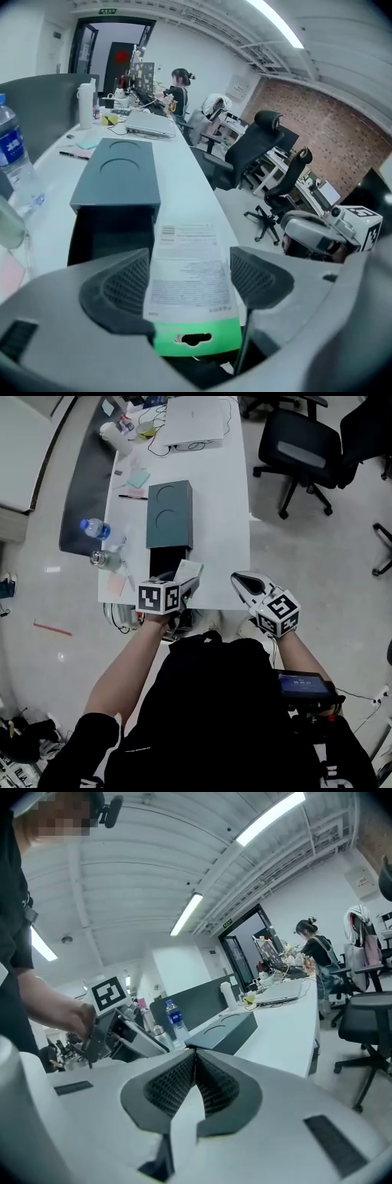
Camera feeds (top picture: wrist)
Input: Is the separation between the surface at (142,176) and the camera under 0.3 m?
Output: Yes.
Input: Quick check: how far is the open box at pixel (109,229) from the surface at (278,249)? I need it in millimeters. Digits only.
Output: 2008
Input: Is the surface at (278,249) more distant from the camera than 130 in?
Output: No.
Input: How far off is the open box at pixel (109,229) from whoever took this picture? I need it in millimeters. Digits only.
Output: 180
